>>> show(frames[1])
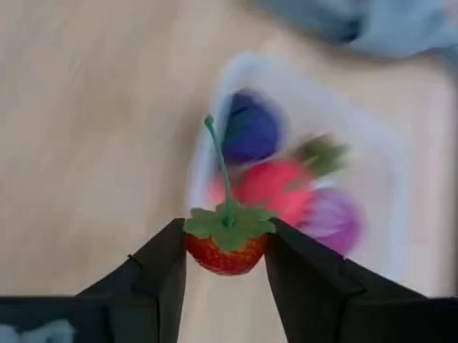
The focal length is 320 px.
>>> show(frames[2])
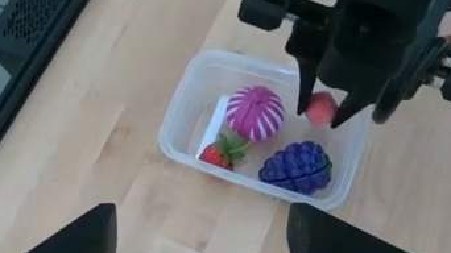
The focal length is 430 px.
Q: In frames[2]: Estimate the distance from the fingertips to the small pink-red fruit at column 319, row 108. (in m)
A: 0.287
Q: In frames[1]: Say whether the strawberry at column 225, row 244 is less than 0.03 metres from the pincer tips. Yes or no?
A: Yes.
